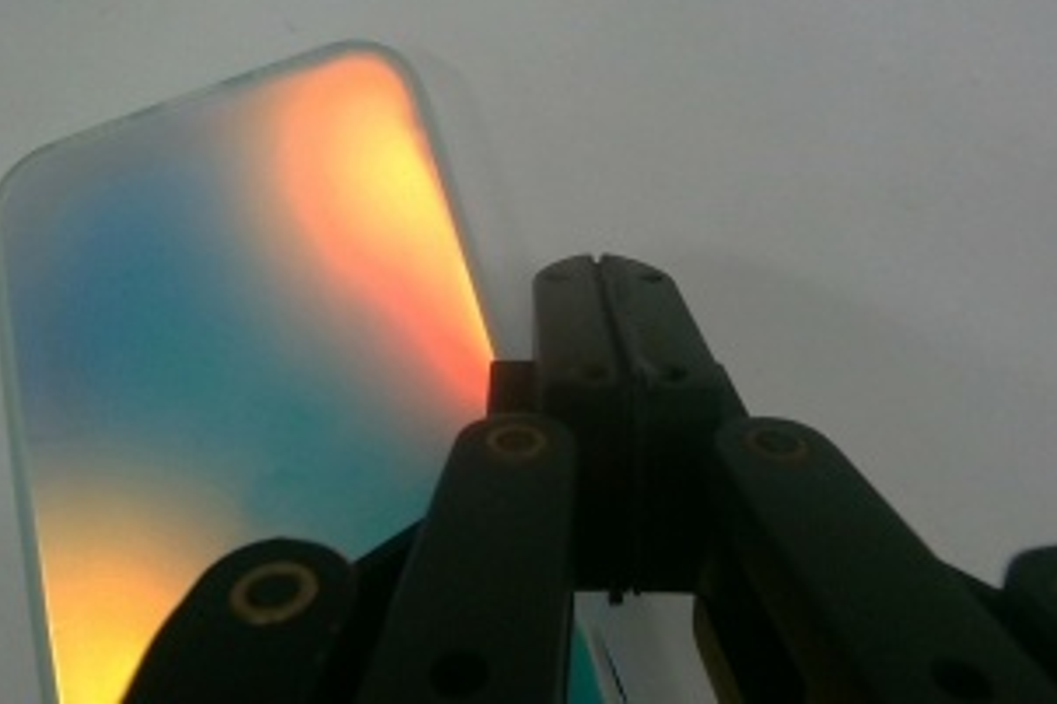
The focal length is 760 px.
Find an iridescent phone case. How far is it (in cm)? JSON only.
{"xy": [246, 352], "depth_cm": 10.0}
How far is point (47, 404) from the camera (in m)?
0.12
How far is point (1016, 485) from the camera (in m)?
0.10
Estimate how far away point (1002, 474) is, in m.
0.11
